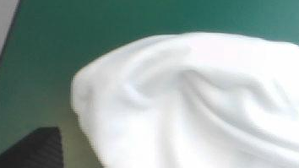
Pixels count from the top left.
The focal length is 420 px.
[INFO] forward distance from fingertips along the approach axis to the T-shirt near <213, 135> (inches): 5.3
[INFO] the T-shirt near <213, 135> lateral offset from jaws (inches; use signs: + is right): 0.5
